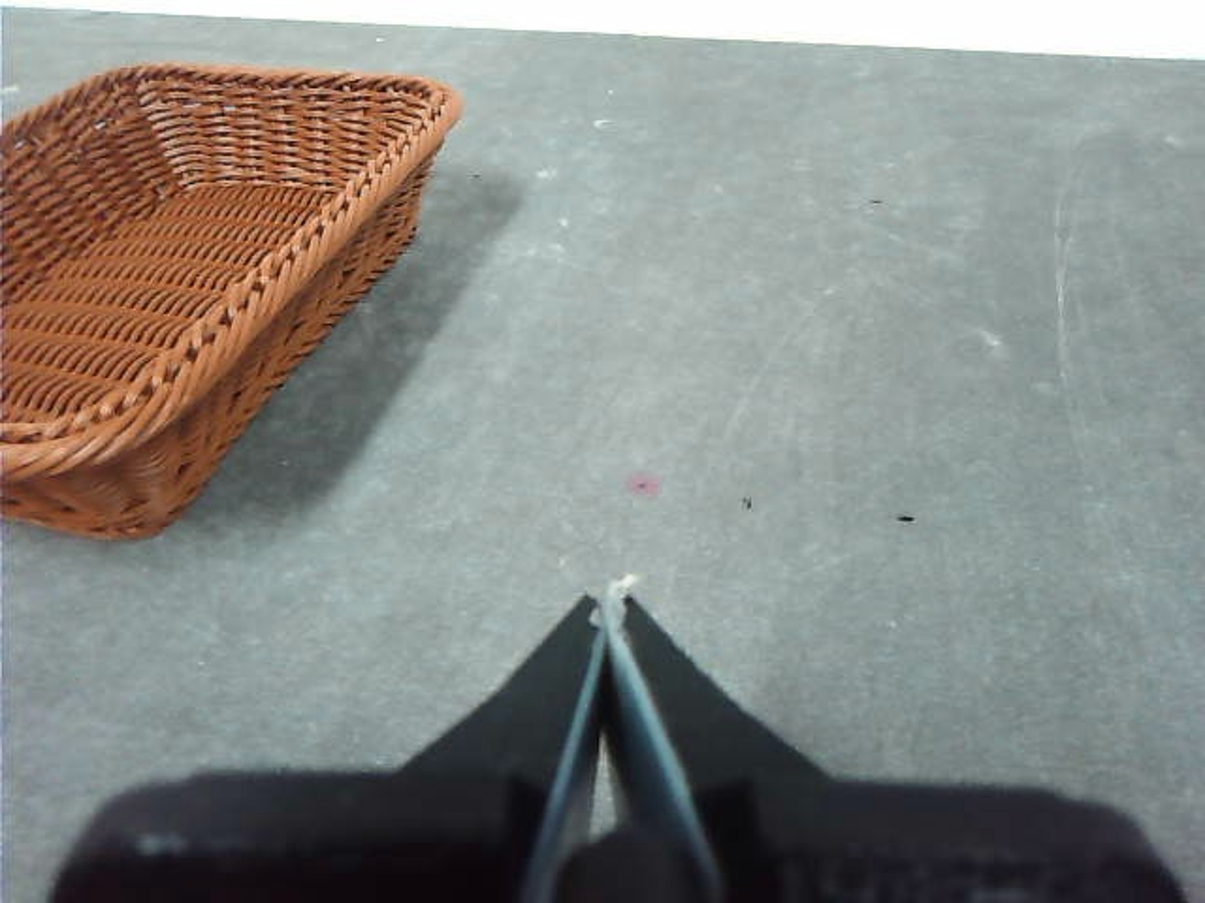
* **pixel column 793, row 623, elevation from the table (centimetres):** 0.0
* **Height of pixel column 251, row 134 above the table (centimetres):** 3.6
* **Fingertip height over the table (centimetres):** 9.9
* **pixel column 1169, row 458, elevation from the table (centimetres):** 0.0
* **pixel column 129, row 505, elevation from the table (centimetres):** 2.6
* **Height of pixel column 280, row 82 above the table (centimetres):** 6.1
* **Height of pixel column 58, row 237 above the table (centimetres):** 2.0
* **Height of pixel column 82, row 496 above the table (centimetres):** 3.8
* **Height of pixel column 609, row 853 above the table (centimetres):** 13.9
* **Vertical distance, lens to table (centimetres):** 20.8
